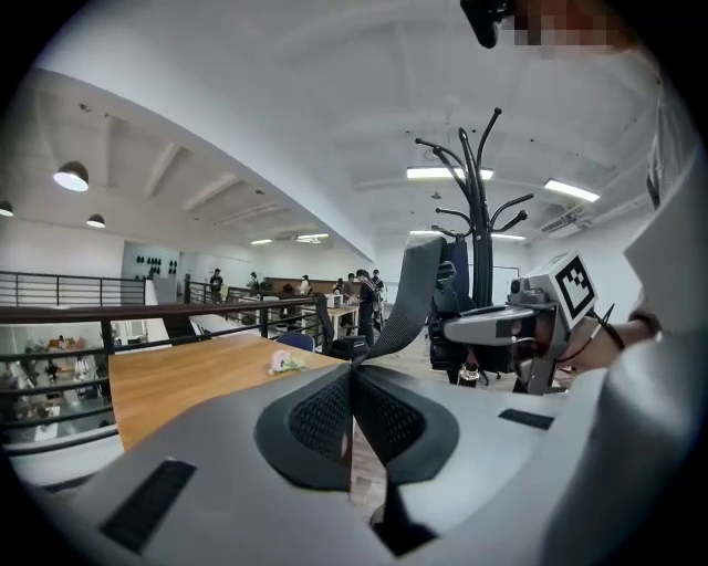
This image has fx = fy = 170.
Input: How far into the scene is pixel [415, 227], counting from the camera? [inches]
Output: roughly 196.4 in
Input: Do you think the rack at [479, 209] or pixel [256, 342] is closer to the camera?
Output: the rack at [479, 209]
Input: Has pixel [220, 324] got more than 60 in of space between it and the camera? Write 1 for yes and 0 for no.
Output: 1
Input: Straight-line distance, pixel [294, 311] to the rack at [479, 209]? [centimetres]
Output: roughly 338.6 cm
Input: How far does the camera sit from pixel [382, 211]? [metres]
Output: roughly 4.332 m
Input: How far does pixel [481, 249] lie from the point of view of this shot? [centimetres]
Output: roughly 36.0 cm
